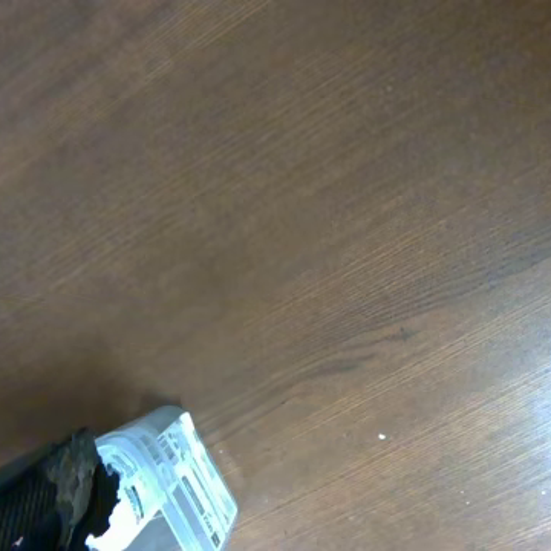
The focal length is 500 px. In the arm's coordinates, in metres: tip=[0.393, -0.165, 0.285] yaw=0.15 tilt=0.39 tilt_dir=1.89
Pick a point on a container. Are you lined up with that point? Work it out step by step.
Container: pixel (176, 511)
Spot straight below the gripper: (364, 300)
Offset right in the image ≈ -0.118 m
Offset up in the image ≈ -0.130 m
Image right, in the arm's axes = (cos(yaw), sin(yaw)) = (cos(0.15), sin(0.15)) = (0.989, 0.149)
Image up, in the arm's axes = (-sin(yaw), cos(yaw)) = (-0.149, 0.989)
Move = offset right × image right + offset up × image up = -0.118 × (0.989, 0.149) + (-0.130) × (-0.149, 0.989) = (-0.097, -0.146) m
Goal = tip + move = (0.393, -0.165) + (-0.097, -0.146) = (0.296, -0.311) m
Distance to move = √((-0.097)² + (-0.146)²) = 0.175 m
Lined up (within 0.02 m)? 0.175 ≥ 0.02, so no
